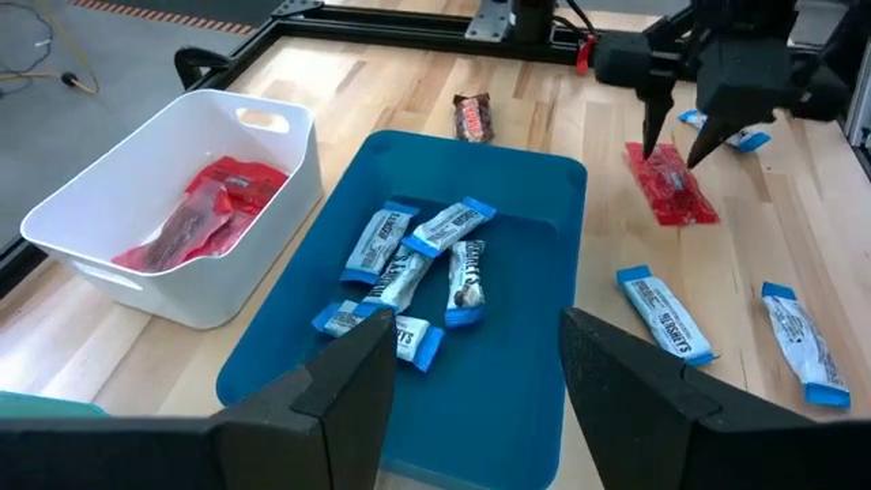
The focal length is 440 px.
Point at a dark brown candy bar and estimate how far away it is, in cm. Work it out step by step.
Position in the image: (472, 116)
Endpoints: (454, 120), (491, 117)
Apparent span = sqrt((491 - 454)^2 + (120 - 117)^2) = 37 px
Real span: about 4.0 cm
Distance = focal length * real span / apparent span = 440 * 4.0 / 37 = 47.6 cm
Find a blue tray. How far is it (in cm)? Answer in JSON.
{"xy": [477, 417], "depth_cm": 28.9}
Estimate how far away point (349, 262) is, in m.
0.358
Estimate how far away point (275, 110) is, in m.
0.395
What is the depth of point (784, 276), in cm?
35.5
